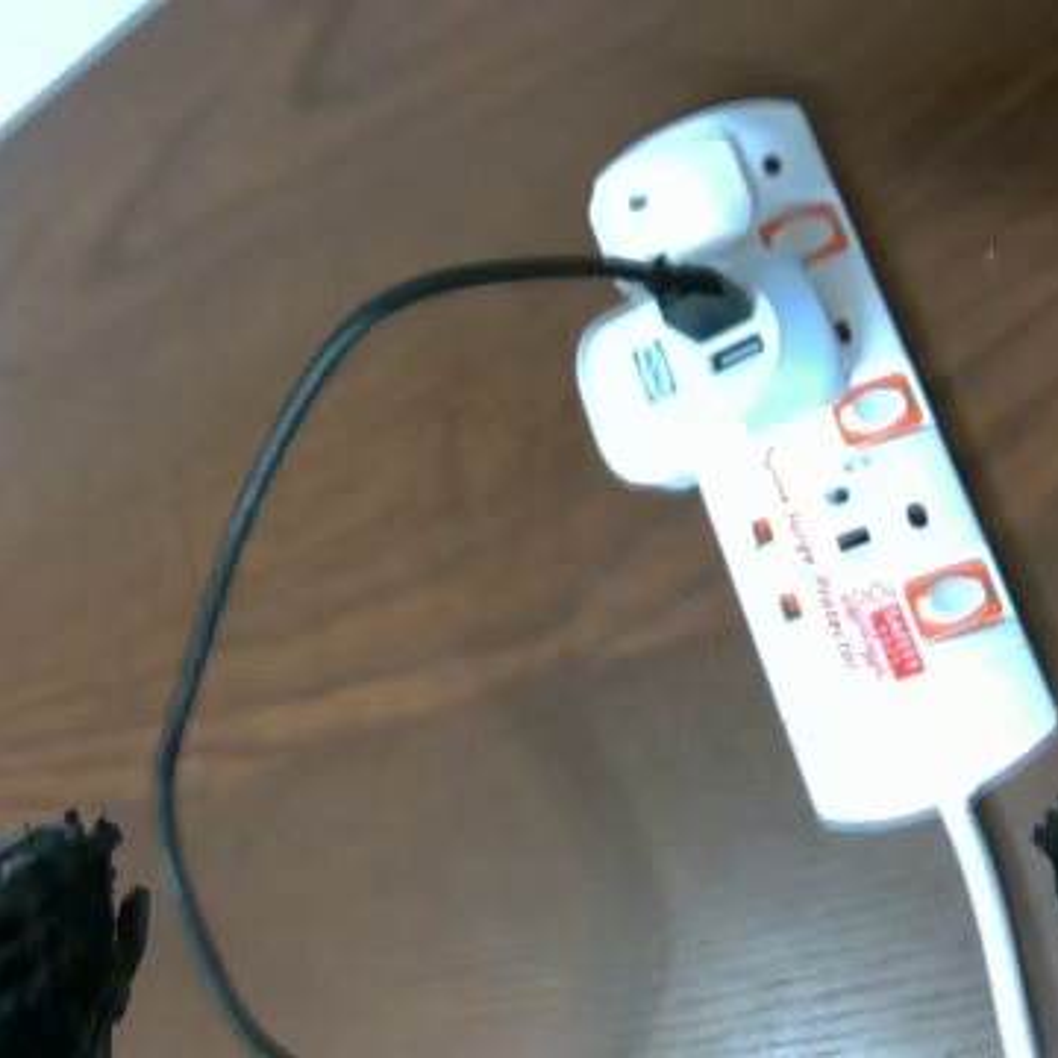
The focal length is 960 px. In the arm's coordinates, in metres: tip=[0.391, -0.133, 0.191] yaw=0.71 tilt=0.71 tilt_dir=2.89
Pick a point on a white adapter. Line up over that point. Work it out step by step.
White adapter: pixel (756, 407)
Spot straight below the gripper: (852, 736)
Gap right in the picture ≈ -0.016 m
Gap up in the picture ≈ 0.085 m
Picture right, in the arm's axes = (cos(yaw), sin(yaw)) = (cos(0.71), sin(0.71)) = (0.758, 0.652)
Picture up, in the arm's axes = (-sin(yaw), cos(yaw)) = (-0.652, 0.758)
Move = gap right × picture right + gap up × picture up = -0.016 × (0.758, 0.652) + 0.085 × (-0.652, 0.758) = (-0.068, 0.054) m
New position = tip + move = (0.391, -0.133) + (-0.068, 0.054) = (0.323, -0.079) m
Distance to move = √((-0.068)² + 0.054²) = 0.087 m
Lined up before the move (within 0.02 m)? 0.087 ≥ 0.02, so no
